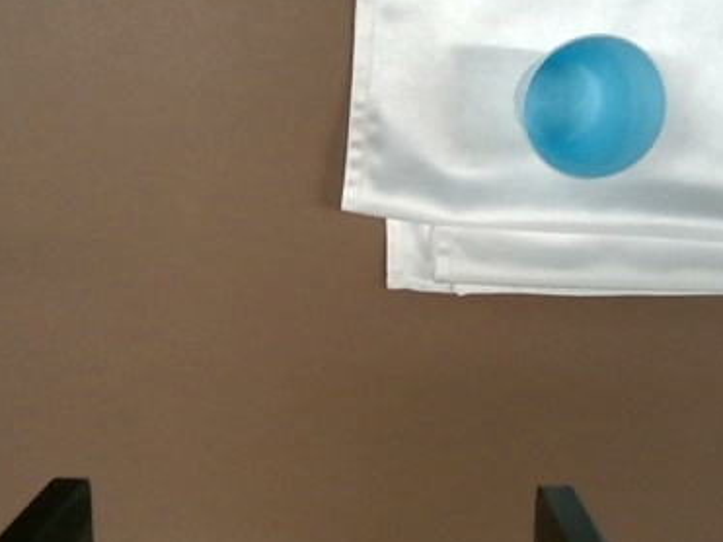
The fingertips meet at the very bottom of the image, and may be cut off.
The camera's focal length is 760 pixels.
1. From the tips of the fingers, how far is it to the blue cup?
~36.1 centimetres
